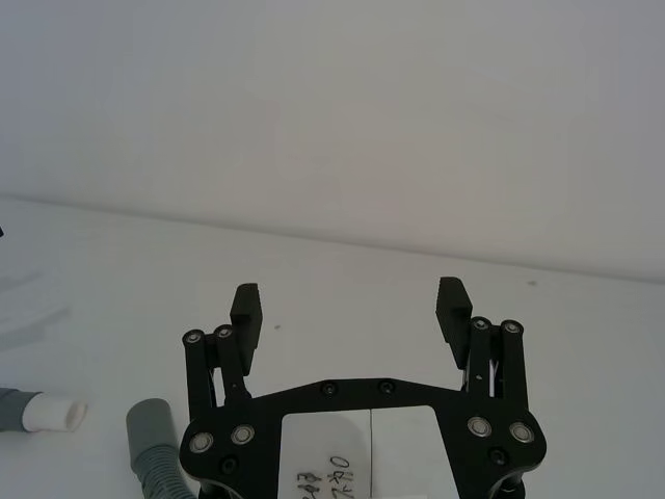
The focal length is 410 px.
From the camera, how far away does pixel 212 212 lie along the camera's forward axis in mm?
498

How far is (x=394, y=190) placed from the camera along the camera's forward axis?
1.432 ft

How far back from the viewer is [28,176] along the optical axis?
0.509m

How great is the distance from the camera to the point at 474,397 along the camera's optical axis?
0.373 ft

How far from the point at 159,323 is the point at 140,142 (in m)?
0.229

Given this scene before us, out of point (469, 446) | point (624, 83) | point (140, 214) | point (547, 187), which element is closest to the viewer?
point (469, 446)

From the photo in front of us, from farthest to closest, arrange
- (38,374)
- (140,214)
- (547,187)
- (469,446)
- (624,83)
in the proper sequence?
(140,214)
(547,187)
(624,83)
(38,374)
(469,446)

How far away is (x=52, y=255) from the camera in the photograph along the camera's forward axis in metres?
0.424

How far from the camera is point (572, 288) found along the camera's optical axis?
1.378ft

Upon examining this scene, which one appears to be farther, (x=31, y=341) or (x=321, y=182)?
(x=321, y=182)

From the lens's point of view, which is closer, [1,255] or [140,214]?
[1,255]

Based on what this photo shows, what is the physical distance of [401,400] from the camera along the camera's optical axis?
4.49 inches

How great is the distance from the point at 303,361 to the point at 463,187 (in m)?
0.238

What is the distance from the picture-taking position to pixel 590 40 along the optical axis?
1.088 ft

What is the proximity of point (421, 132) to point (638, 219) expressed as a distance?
0.768 ft

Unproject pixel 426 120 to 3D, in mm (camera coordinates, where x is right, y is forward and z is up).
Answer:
(87, 388, 123)

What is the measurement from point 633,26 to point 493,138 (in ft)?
0.428

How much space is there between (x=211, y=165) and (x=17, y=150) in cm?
24.8

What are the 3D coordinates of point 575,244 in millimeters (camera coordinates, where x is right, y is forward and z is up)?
(256, 431, 5)

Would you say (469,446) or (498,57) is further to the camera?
(498,57)

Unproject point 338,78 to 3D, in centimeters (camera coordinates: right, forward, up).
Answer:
(0.3, 38.3, 16.1)

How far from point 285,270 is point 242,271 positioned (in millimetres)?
43

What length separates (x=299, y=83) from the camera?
393mm
